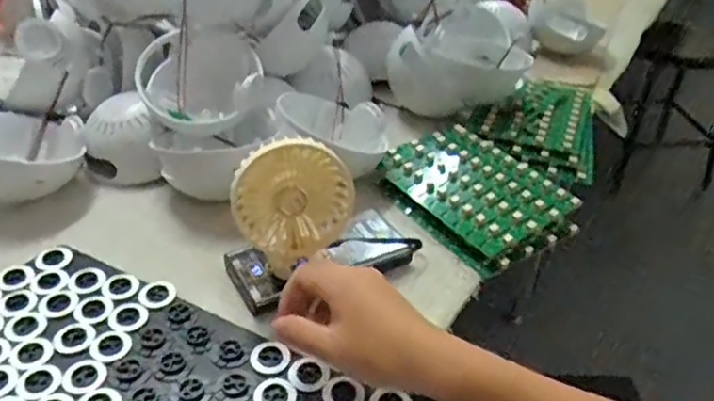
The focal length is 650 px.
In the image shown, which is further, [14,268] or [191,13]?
[191,13]

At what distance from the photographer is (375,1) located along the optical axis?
890 mm

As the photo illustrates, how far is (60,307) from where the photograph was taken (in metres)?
0.49

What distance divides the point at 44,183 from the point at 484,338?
16.16 inches

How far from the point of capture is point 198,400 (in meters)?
0.43

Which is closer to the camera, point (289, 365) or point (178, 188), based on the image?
point (289, 365)

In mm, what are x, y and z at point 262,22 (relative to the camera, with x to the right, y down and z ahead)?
(-97, -183, 661)

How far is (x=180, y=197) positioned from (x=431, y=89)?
0.30 metres

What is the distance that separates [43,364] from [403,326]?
0.833 ft

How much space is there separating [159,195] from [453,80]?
343mm

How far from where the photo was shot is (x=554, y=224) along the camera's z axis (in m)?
0.59

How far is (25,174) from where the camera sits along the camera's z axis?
555mm

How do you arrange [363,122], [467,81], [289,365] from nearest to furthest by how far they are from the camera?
[289,365]
[363,122]
[467,81]

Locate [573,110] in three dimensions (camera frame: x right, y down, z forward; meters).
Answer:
(0.267, -0.111, 0.796)

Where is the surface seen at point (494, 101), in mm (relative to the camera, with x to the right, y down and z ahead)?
(160, -116, 755)

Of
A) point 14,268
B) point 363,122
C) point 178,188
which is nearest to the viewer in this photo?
point 14,268

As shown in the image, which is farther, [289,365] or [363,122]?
[363,122]

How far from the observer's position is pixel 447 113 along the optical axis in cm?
73.2

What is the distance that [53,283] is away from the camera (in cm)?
51.0

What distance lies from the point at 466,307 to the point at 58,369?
31.8 cm

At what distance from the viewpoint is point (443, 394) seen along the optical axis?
0.38m

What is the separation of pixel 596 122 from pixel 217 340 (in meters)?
0.57

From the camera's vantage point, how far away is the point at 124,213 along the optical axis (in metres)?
0.59
